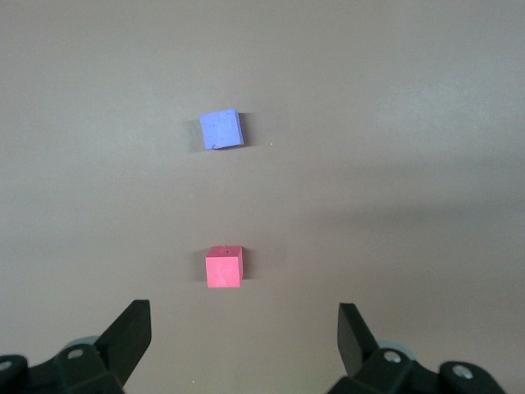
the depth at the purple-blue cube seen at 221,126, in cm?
Approx. 53.3 cm.
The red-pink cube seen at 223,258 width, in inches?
Approx. 2.6 in.
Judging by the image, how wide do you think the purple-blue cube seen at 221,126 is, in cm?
Approx. 6.2 cm.
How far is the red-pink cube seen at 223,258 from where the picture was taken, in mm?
Approx. 571 mm.
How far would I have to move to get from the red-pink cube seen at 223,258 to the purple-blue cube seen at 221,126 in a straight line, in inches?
Approx. 9.1 in.
